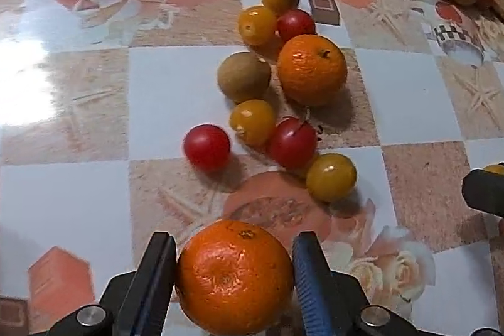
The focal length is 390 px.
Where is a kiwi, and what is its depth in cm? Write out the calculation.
Position in the image: (242, 75)
Opposite edges: (222, 62), (265, 92)
Span in pixels = √((265 − 222)² + (92 − 62)²) = 52 px
True span ≈ 2.5 cm
Depth = focal length × true span ÷ span in pixels = 390 × 2.5 ÷ 52 = 18.8 cm
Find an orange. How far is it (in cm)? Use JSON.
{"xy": [235, 273], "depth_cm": 10.5}
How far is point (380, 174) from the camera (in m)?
0.194
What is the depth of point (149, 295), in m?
0.084
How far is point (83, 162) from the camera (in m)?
0.170
